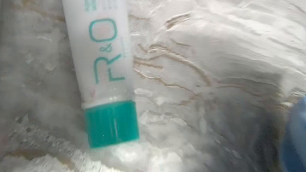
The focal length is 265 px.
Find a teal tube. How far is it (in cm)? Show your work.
Pixel: (91, 4)
Edges: (65, 19), (127, 11)
Apparent span = sqrt((127 - 65)**2 + (19 - 11)**2) = 63 px
True span ~ 3.6 cm
Distance from the camera = focal length * true span / apparent span = 265 * 3.6 / 63 = 15.1 cm
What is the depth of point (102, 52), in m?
0.141
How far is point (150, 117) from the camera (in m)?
0.170
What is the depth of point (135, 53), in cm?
17.8
